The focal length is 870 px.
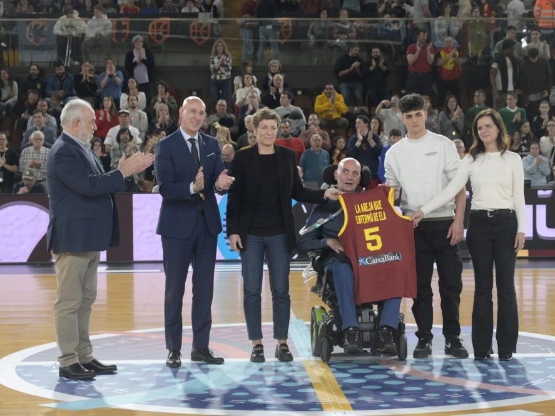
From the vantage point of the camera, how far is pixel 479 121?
6528 mm

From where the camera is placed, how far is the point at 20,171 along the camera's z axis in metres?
14.3

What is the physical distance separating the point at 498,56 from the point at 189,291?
31.5ft

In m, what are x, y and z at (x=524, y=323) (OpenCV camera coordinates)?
(2.24, 1.04, 7.89)

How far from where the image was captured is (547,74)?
669 inches

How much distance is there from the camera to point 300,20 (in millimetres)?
17355

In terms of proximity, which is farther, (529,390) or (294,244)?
(294,244)

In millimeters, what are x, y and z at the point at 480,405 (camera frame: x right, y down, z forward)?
(1206, 1173, 5165)

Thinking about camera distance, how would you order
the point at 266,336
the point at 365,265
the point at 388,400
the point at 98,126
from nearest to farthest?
the point at 388,400 → the point at 365,265 → the point at 266,336 → the point at 98,126

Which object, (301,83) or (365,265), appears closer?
(365,265)

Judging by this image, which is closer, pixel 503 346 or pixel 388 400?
pixel 388 400

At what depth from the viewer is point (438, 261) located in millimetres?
6696

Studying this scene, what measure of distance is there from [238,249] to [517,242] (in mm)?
2059

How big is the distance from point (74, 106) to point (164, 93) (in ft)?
34.4

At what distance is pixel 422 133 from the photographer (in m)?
6.70

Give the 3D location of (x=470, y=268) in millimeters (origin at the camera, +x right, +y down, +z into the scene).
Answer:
(2631, 828, 11890)

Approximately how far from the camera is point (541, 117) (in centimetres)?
1627

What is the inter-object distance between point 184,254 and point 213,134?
873cm

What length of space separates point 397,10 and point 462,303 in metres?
10.8

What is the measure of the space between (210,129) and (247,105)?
0.92 meters

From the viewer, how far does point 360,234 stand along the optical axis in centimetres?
640

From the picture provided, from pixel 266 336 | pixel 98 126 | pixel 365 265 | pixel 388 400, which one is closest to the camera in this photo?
pixel 388 400

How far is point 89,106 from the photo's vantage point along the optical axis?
613cm
